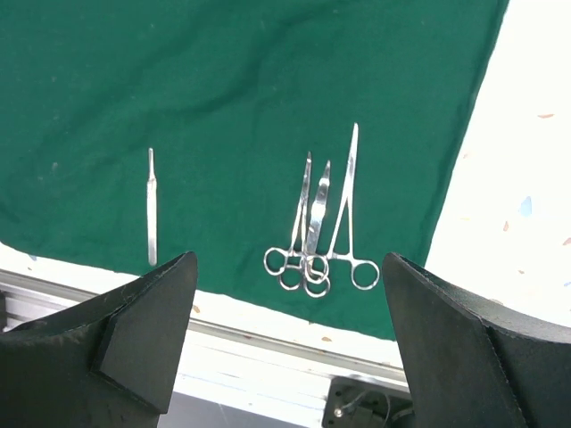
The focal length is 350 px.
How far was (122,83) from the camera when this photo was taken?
13.01 inches

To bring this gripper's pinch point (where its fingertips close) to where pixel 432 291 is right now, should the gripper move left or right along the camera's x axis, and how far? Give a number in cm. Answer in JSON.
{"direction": "right", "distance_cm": 4.1}

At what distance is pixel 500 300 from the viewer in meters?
0.335

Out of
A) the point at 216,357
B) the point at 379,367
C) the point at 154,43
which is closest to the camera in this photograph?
the point at 154,43

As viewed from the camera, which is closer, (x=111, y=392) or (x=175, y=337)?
(x=111, y=392)

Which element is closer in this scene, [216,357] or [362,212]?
[362,212]

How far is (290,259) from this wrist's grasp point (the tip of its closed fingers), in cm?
20.5

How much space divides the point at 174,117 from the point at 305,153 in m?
0.129

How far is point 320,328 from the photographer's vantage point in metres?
0.373

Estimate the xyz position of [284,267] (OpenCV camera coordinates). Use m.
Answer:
(-0.009, 0.049, 0.354)

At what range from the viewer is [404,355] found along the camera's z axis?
0.121 m

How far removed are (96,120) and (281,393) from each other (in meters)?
0.353

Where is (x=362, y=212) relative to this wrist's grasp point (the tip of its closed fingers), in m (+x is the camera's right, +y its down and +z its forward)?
(0.067, -0.024, 0.182)

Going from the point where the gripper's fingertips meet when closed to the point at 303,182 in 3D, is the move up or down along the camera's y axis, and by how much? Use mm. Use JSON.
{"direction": "up", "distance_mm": 53}

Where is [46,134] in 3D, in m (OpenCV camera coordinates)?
(-0.255, -0.089, 0.359)

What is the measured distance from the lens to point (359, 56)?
296 mm

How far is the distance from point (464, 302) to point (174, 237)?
325 mm

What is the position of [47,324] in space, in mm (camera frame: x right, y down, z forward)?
(-53, 23, 75)

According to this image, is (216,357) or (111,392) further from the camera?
(216,357)

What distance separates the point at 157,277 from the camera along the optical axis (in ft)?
0.366

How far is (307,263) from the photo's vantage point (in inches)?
13.79

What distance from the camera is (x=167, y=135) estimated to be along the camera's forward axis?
34.0 cm

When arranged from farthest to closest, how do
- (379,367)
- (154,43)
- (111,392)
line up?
1. (379,367)
2. (154,43)
3. (111,392)

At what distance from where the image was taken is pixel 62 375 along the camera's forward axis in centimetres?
6.3

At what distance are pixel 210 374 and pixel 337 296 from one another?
18.5cm

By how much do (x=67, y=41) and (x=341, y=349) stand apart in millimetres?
412

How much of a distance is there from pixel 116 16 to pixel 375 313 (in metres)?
0.374
